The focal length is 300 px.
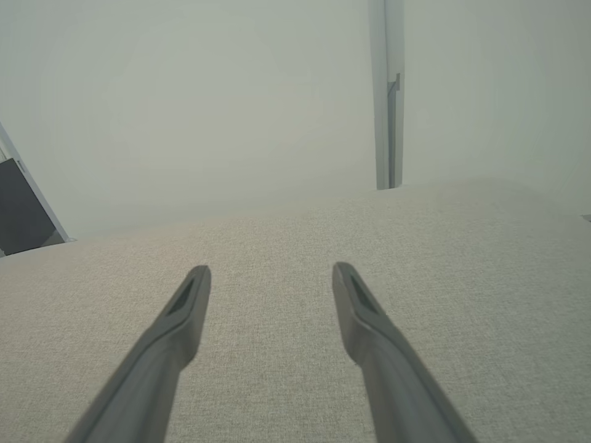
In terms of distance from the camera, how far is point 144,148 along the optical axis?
0.797m

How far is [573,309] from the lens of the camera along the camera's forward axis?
0.829 feet

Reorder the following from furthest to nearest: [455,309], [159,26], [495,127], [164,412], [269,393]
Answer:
[495,127] → [159,26] → [455,309] → [269,393] → [164,412]

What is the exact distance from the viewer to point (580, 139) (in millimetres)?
790

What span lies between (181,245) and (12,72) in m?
0.731

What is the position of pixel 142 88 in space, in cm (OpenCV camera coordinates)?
(-37.2, -32.3, 73.0)

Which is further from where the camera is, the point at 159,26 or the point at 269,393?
the point at 159,26

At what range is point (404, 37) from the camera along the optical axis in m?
0.692

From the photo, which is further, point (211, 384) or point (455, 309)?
point (455, 309)

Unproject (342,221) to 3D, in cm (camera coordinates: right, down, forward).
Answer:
(6.4, 0.0, 43.2)

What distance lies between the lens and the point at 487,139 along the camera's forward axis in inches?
31.18

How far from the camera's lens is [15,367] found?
0.268m

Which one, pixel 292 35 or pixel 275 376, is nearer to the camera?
pixel 275 376

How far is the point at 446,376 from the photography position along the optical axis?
0.216m

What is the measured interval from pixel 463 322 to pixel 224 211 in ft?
2.376

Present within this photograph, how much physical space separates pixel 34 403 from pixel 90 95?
2.457 feet

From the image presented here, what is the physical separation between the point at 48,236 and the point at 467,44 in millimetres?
2211

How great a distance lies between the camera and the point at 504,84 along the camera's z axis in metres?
0.734

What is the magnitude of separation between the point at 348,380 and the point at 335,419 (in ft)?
0.098

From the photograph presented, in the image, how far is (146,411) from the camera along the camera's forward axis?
56 mm

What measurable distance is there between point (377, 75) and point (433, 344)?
0.650 m

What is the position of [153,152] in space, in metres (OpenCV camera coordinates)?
(-0.382, -0.187, 0.802)

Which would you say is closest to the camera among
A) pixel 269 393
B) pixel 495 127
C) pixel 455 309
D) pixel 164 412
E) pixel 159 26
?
pixel 164 412
